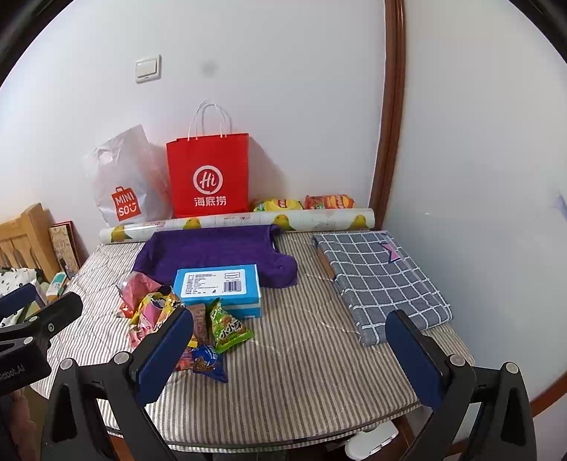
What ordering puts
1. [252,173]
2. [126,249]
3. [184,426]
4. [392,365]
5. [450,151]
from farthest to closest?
1. [252,173]
2. [126,249]
3. [450,151]
4. [392,365]
5. [184,426]

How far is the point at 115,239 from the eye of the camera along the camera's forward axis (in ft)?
1.827

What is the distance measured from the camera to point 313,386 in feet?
0.889

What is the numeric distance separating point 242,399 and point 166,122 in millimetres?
738

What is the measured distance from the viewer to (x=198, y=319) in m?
0.336

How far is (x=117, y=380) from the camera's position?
0.163ft

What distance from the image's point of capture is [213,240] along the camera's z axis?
1.967 ft

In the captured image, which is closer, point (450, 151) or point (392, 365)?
point (392, 365)

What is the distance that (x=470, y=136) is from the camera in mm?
380

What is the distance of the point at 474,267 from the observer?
40.7cm

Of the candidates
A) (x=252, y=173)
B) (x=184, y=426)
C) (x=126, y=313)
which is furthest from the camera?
(x=252, y=173)

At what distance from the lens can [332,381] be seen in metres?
0.277

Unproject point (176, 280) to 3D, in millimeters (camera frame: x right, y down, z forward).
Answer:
(-196, 89, 378)

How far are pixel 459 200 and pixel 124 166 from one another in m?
0.882

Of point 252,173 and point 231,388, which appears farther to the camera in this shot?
point 252,173

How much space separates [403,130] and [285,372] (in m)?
0.765

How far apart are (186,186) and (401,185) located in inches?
26.84

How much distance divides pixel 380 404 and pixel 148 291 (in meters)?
0.438

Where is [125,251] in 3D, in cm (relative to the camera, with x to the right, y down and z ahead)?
(-46.1, 5.2, 55.1)

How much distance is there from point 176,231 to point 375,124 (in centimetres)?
73.1

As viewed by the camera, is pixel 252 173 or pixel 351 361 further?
pixel 252 173

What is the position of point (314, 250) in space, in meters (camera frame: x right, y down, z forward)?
(0.082, 0.052, 0.595)

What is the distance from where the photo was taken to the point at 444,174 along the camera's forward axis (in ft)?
1.632
